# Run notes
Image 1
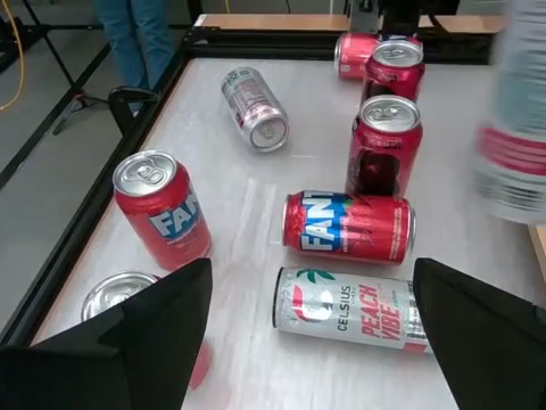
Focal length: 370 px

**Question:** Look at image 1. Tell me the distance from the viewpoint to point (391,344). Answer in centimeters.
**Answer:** Around 29.7 cm

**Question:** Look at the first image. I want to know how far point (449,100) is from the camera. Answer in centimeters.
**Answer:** Around 53.6 cm

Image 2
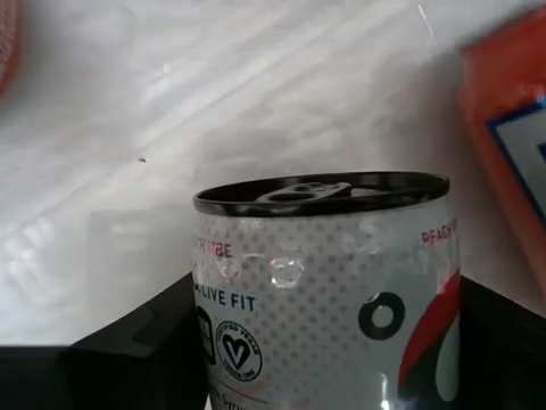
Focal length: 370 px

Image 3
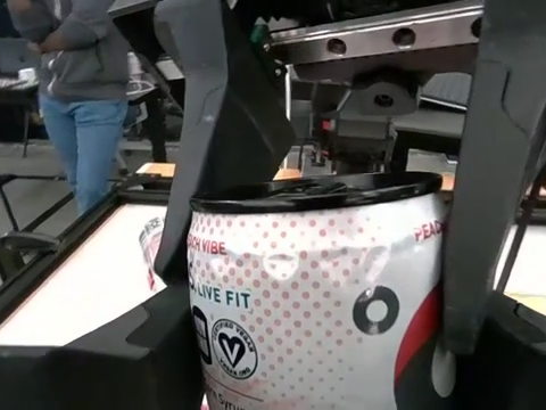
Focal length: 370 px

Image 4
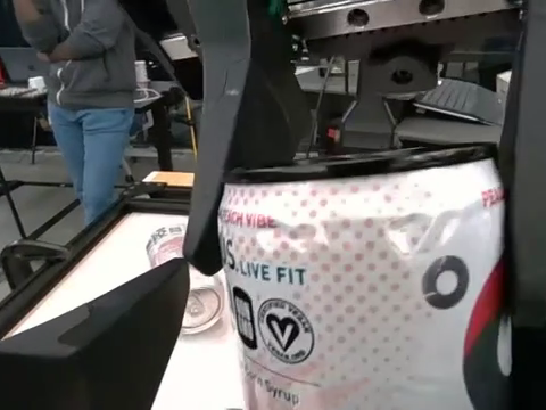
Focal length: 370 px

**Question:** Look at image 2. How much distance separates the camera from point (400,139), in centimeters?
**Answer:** Around 11.7 cm

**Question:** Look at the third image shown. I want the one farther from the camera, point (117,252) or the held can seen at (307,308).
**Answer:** Point (117,252)

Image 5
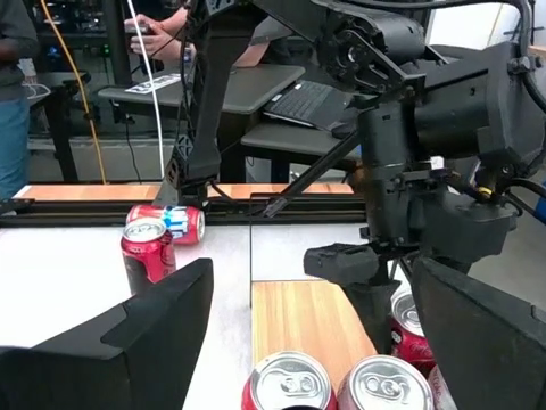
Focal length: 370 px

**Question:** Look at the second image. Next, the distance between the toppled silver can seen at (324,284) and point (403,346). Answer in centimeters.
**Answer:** Around 1.7 cm

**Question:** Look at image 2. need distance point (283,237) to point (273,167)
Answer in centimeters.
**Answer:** Around 5.7 cm

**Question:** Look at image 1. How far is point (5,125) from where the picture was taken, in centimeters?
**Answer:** Around 200.5 cm

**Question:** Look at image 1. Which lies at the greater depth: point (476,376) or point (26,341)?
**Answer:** Point (26,341)

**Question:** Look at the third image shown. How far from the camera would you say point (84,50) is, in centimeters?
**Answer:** Around 137.5 cm

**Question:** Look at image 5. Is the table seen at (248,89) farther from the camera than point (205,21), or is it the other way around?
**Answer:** The table seen at (248,89)

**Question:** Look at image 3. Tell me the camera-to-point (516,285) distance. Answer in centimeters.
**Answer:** Around 40.4 cm

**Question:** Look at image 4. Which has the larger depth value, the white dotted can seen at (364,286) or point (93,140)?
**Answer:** Point (93,140)

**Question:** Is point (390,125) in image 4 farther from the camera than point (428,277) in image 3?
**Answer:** Yes

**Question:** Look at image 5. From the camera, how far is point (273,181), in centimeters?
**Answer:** Around 100.2 cm

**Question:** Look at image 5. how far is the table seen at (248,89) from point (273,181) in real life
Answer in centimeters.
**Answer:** Around 30.4 cm

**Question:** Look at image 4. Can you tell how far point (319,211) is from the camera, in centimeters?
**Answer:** Around 6.1 cm

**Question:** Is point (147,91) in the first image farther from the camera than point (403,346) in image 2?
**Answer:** Yes

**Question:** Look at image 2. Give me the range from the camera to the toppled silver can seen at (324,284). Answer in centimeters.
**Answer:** Around 5.8 cm

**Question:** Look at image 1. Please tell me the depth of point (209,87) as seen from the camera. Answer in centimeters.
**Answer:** Around 60.1 cm

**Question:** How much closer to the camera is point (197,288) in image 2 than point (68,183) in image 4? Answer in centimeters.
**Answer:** 264.0 cm

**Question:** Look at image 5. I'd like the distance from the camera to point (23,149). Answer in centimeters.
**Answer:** Around 157.9 cm

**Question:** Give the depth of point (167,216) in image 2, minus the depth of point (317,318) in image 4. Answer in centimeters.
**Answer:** 5.1 cm

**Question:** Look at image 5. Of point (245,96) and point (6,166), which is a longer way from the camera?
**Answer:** Point (6,166)

